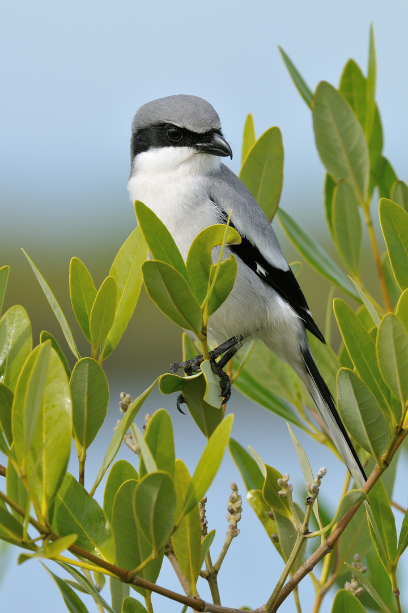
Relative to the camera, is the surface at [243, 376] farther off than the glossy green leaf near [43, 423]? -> Yes.
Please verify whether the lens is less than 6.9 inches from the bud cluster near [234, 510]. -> No.
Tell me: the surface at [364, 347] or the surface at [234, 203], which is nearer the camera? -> The surface at [364, 347].
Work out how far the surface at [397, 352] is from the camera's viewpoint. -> 15.0 inches.
